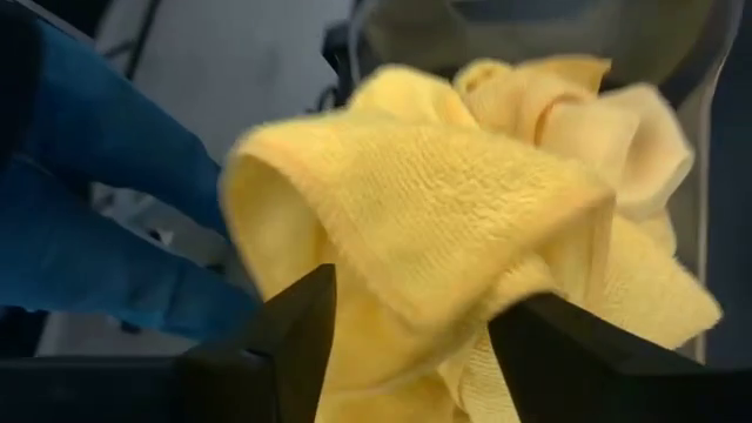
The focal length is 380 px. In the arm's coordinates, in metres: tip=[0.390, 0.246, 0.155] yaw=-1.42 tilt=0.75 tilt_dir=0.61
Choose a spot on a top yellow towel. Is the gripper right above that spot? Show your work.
Top yellow towel: pixel (388, 176)
Spot straight below the gripper: (414, 279)
Error right in the image ≈ 0.000 m
Error up in the image ≈ 0.023 m
Image right, in the arm's axes = (cos(yaw), sin(yaw)) = (cos(-1.42), sin(-1.42)) = (0.150, -0.989)
Image up, in the arm's axes = (-sin(yaw), cos(yaw)) = (0.989, 0.150)
Move = error right × image right + error up × image up = 0.000 × (0.150, -0.989) + 0.023 × (0.989, 0.150) = (0.023, 0.003) m
Goal = tip + move = (0.390, 0.246) + (0.023, 0.003) = (0.413, 0.249) m
Distance to move = √(0.023² + 0.003²) = 0.023 m
Lined up (within 0.02 m)? 0.023 ≥ 0.02, so no
